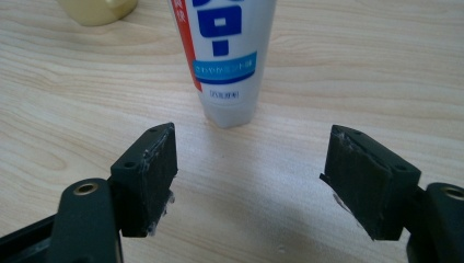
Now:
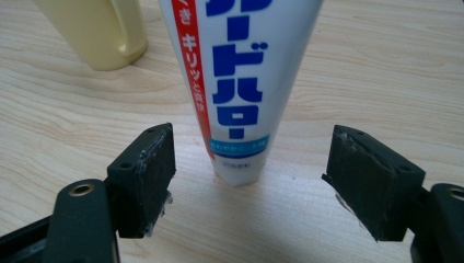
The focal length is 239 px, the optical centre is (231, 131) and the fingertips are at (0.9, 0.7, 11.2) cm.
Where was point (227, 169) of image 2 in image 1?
[215, 102]
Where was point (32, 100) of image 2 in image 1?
[18, 55]
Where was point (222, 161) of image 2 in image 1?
[209, 90]
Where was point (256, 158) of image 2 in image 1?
[245, 87]
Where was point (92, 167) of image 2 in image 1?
[79, 114]
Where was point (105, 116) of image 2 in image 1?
[93, 68]
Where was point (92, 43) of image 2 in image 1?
out of view
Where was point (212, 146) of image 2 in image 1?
[197, 71]
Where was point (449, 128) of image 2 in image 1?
[450, 71]
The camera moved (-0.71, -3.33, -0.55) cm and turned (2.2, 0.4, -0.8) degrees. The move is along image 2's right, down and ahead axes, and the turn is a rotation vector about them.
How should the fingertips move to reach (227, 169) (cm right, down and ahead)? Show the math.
Same point in image 1: (215, 102)
Lens distortion: small
With the camera's turn undone = (215, 102) rotated by (-2.2, -0.4, 0.8) degrees = (214, 111)
Disparity in y = 111 - 169 = -58 px
Pixels from centre = 111 - 131 = -20 px
Depth = (focal length * move down - pixels from centre * move ahead) / disparity = (239 * (-3.33) - (-20) * (-0.55)) / (-58) = (-795.87 - 11) / (-58) = -806.87 / (-58) = 13.9 cm
Right of the camera = (x - centre x) * depth / focal length = (227 - 231) * 13.9 / 239 = -0.2 cm
Down from the camera = (y - centre y) * depth / focal length = (169 - 131) * 13.9 / 239 = 2.2 cm
Offset = (right, down, depth) - fingertips = (-0.2, 2.2, 13.9) - (0.9, 0.7, 11.2) = (-1.1, 1.5, 2.7) cm
Between the fingers? no
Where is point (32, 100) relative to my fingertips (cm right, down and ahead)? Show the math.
Same point in image 1: (18, 55)
Lens distortion: small
With the camera's turn undone = (18, 55) rotated by (-2.2, -0.4, 0.8) degrees = (19, 62)
Disparity in y = 62 - 100 = -38 px
Pixels from centre = 62 - 131 = -69 px
Depth = (focal length * move down - pixels from centre * move ahead) / disparity = (239 * (-3.33) - (-69) * (-0.55)) / (-38) = (-795.87 - 37.95) / (-38) = -833.82 / (-38) = 21.9 cm
Right of the camera ~ -18.5 cm
Down from the camera ~ -2.9 cm
Offset = (right, down, depth) - fingertips = (-18.5, -2.9, 21.9) - (0.9, 0.7, 11.2) = (-19.4, -3.6, 10.7) cm
Between the fingers? no
